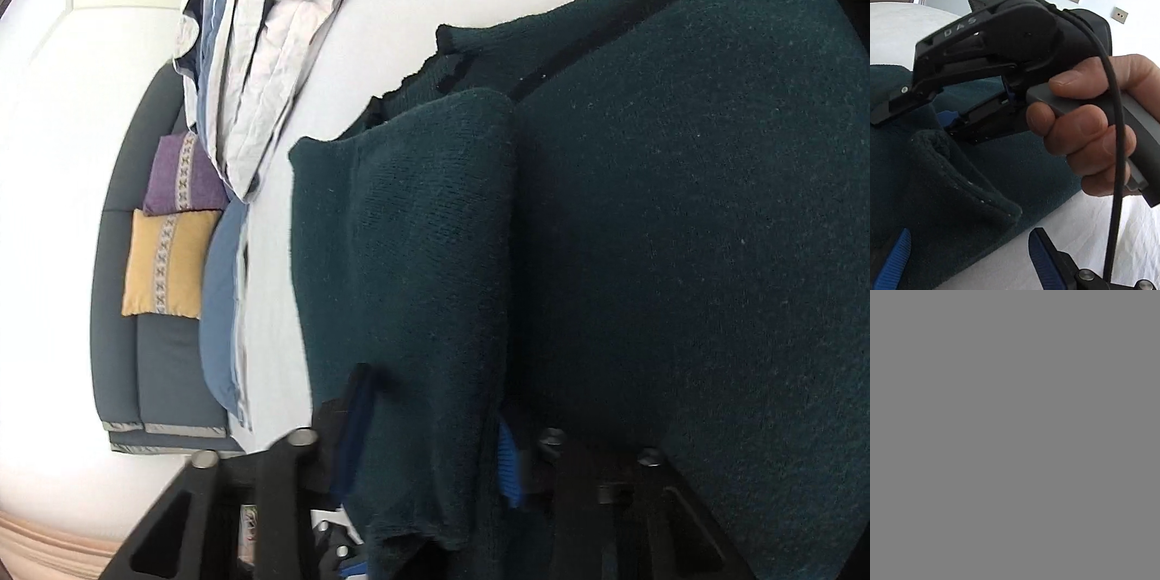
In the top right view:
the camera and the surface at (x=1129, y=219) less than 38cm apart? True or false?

True

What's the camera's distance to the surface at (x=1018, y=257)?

Roughly 17.2cm

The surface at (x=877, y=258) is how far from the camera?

Roughly 7.0cm

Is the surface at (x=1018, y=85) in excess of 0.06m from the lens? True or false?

True

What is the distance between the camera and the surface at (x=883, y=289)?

Roughly 5.9cm

